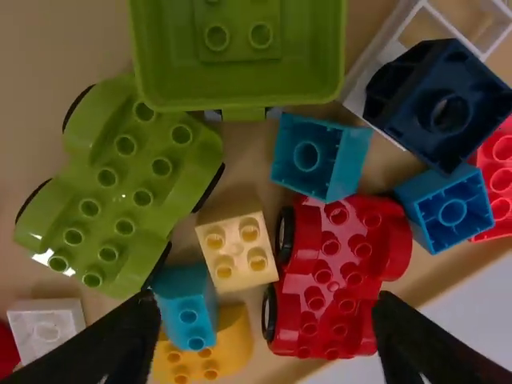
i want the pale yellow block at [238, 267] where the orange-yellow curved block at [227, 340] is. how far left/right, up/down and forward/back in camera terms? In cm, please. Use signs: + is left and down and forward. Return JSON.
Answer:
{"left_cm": 0.8, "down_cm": 4.5, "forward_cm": 2.0}
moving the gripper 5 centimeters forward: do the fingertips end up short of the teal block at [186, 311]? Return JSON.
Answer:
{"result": false}
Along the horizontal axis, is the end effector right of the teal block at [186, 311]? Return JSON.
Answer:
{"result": true}
